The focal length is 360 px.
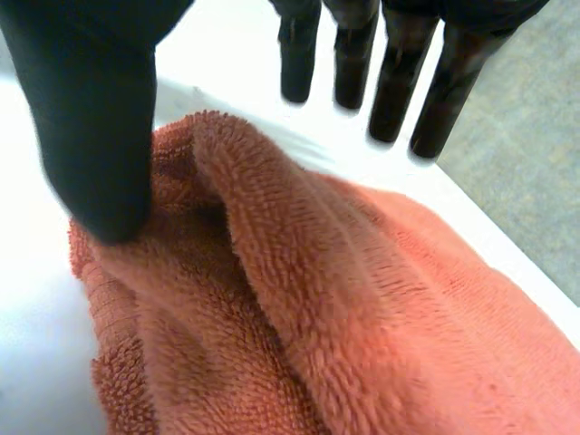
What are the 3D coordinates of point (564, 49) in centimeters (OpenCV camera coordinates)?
(48.2, -28.7, 61.5)

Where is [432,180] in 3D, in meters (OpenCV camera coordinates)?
(0.264, -0.061, 0.645)

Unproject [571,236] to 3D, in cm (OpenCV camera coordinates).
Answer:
(44.3, 3.5, 55.0)

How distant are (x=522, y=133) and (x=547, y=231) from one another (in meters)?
0.186

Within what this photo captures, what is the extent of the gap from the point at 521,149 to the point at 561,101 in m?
0.094

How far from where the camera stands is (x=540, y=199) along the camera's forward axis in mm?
595

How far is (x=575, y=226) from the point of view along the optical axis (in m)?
0.549

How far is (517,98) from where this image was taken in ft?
2.171

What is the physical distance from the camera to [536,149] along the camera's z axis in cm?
61.5

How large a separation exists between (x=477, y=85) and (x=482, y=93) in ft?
0.085

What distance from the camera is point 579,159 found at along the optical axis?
0.563 metres

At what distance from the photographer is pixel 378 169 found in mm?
526

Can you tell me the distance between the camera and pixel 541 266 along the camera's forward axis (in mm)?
573

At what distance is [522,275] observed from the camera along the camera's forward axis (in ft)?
1.693

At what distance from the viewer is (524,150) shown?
2.077 feet

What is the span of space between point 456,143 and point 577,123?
0.208m
